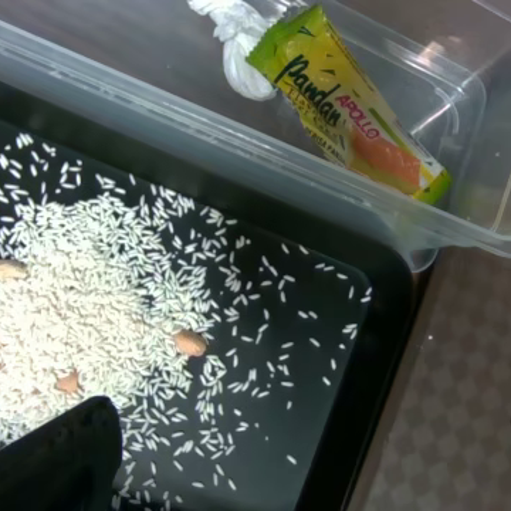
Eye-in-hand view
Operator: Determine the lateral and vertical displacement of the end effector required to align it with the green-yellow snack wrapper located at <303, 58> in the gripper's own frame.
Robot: 0.005 meters to the left, then 0.059 meters up.
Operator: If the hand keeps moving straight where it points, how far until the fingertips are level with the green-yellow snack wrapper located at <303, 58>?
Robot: About 0.180 meters.
